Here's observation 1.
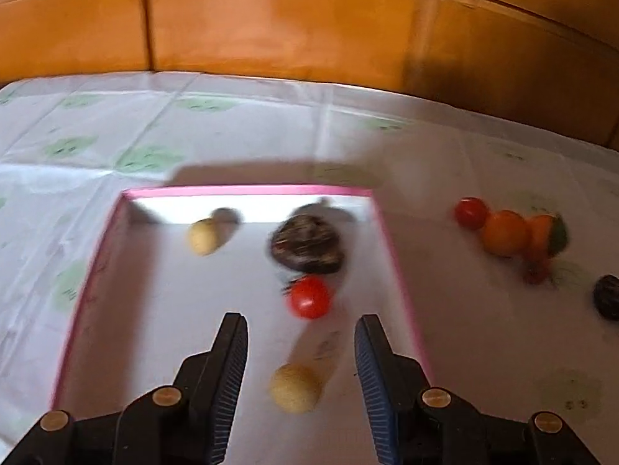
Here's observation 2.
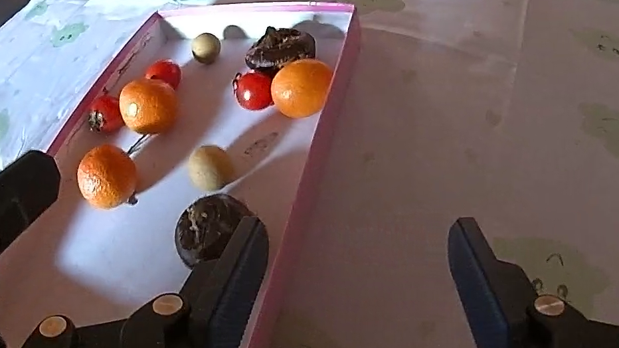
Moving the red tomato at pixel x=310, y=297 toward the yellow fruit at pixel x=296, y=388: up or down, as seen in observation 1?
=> down
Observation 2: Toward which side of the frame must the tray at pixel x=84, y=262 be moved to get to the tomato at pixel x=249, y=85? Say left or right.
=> right
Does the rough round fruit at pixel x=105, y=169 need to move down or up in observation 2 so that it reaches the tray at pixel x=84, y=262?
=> down
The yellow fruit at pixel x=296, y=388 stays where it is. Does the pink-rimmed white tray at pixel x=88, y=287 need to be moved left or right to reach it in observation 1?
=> right
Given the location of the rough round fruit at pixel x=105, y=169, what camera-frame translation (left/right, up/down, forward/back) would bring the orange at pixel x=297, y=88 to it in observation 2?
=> left: 4.3in, down: 1.8in, back: 1.4in
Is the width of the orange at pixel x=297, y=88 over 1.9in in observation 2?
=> no
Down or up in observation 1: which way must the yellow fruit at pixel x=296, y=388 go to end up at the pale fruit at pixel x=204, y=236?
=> up
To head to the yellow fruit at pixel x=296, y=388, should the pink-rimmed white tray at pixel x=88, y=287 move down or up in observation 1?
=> down
